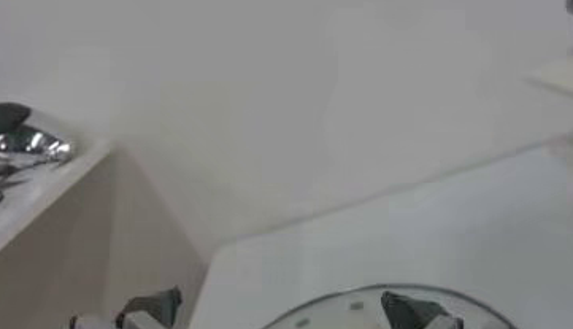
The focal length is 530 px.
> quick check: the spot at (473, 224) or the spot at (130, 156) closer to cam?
The spot at (473, 224).
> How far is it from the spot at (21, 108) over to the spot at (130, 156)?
About 0.154 meters.
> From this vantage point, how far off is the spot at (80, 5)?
About 0.670 meters.
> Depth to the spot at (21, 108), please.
About 0.666 meters.
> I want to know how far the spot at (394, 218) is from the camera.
About 0.657 meters.
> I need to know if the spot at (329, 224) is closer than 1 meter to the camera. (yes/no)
Yes.
